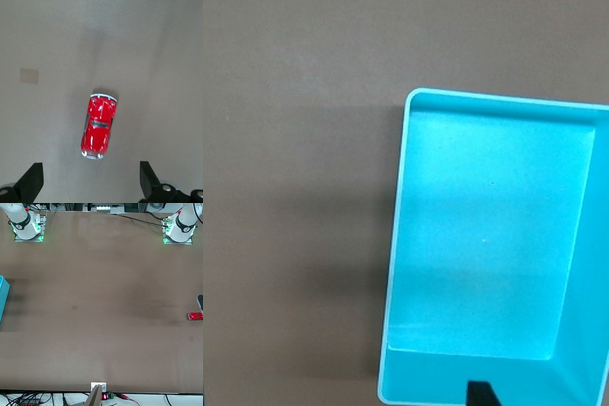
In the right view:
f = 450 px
[request] Test item: indicate whether the box at (505, 251) is located left or right of the gripper.
[reply] right
[request] how far till the fingertips are even with the box at (505, 251)
[reply] 37.5 cm
